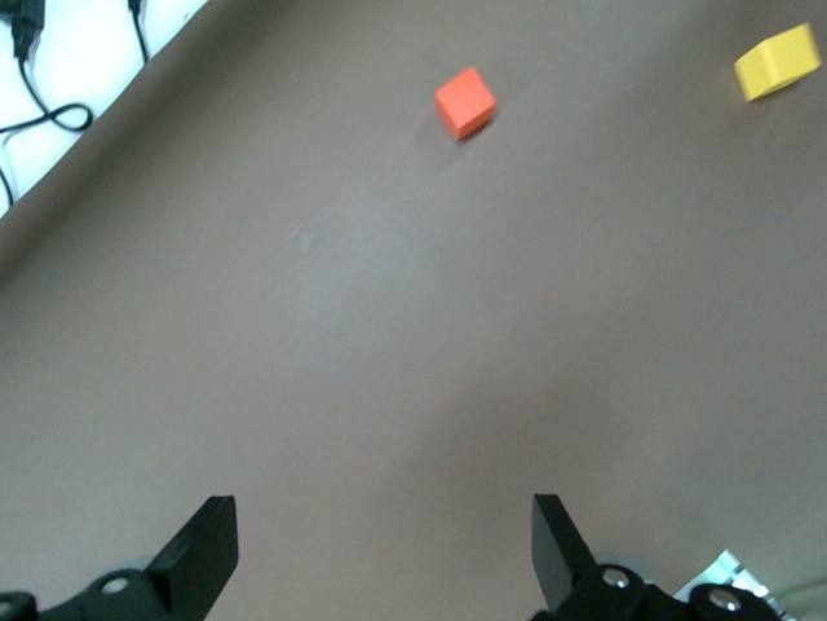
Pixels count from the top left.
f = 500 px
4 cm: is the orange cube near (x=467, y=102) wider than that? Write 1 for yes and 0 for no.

1

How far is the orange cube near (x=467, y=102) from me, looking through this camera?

About 55.1 cm.

